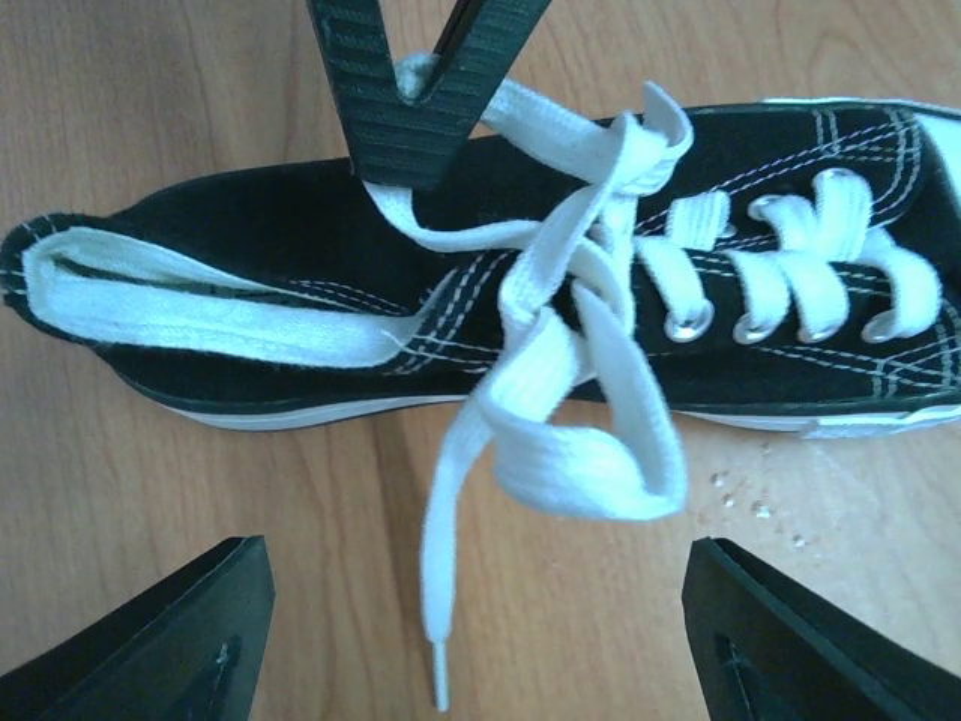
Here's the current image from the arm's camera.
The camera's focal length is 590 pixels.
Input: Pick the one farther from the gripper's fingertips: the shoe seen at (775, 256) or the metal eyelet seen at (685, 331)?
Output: shoe
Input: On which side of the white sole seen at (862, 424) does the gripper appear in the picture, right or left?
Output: left
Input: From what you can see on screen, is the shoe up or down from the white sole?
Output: up
